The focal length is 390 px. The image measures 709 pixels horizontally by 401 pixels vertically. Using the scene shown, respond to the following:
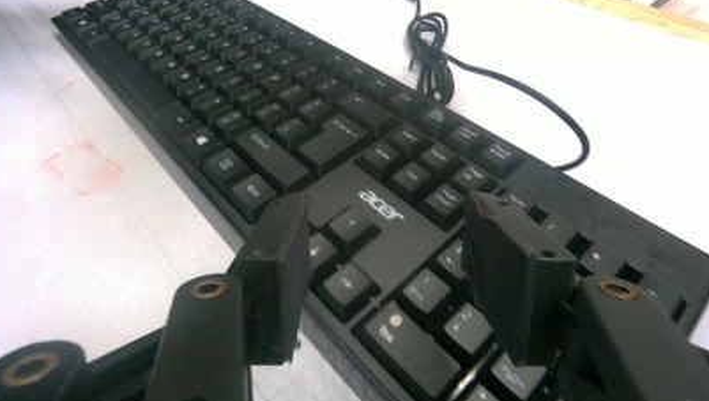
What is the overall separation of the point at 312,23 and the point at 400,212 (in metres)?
0.222

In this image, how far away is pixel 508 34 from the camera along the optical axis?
1.006 feet

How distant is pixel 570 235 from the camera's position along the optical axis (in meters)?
0.151

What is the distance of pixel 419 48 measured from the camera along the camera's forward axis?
273 millimetres

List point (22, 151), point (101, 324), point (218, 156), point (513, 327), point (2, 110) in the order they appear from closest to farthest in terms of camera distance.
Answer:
point (513, 327) → point (101, 324) → point (218, 156) → point (22, 151) → point (2, 110)

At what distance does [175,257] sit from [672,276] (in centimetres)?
20.2

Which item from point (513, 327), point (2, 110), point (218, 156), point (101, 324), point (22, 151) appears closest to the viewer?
point (513, 327)

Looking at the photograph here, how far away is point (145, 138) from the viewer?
224mm

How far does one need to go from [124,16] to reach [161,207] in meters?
0.195

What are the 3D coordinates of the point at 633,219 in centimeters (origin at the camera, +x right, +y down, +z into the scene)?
(11.7, 0.8, 16.0)

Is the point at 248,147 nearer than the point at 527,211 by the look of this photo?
No

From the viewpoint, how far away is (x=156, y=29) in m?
0.272

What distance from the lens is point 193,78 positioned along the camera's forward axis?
0.759 feet

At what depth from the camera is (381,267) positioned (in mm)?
150

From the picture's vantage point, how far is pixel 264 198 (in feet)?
0.553

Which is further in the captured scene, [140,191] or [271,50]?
[271,50]

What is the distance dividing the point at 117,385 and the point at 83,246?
0.478 feet

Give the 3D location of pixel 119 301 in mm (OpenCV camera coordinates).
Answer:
(-97, 42, 158)

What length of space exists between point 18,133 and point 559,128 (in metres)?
0.326

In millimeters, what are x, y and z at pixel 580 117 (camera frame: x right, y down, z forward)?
(140, -51, 237)

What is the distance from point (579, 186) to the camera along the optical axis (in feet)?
0.566

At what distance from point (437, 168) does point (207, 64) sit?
16.1 centimetres

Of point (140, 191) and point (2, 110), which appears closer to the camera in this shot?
point (140, 191)
